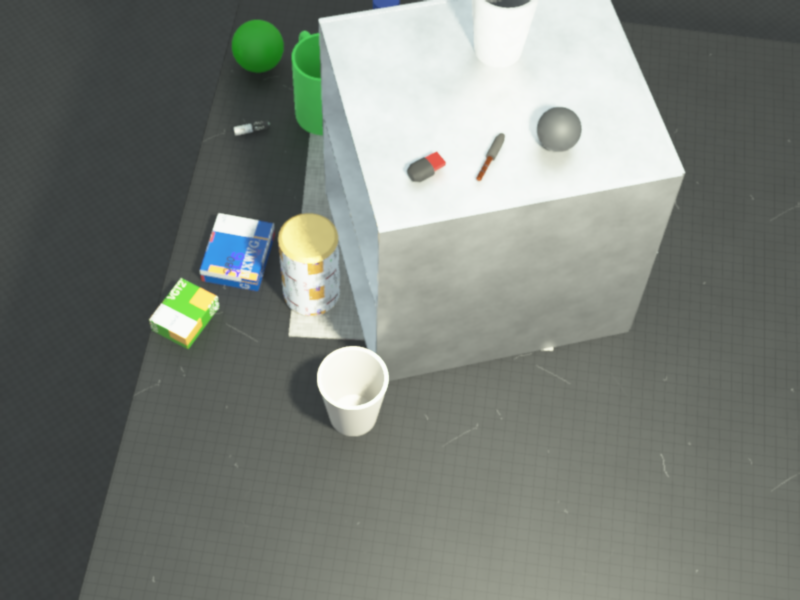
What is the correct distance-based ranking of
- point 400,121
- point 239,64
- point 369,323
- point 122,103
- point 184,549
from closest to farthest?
point 400,121
point 184,549
point 369,323
point 239,64
point 122,103

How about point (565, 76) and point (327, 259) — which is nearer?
point (565, 76)

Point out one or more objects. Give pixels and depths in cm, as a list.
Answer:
- plug (425, 167): 129.3 cm
- can (310, 264): 147.8 cm

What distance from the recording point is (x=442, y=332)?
146.9cm

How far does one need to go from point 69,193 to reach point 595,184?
4.694ft

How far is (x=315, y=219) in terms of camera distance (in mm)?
1501

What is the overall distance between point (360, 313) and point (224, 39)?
1275 millimetres

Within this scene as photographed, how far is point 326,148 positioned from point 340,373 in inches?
11.01

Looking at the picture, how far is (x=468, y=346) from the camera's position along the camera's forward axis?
1511 millimetres

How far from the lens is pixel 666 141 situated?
1.33m

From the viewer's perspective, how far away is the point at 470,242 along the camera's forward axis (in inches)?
52.15

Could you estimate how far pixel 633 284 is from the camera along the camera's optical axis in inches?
58.31

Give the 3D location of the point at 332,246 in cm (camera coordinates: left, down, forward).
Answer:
(7.4, -5.9, 148.4)

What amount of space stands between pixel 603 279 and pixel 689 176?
1.027 ft

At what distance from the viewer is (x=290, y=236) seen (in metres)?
1.49

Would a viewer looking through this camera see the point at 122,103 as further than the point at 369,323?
Yes

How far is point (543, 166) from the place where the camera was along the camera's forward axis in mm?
1316

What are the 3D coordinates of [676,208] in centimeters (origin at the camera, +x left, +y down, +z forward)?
(-34.2, -11.3, 167.3)
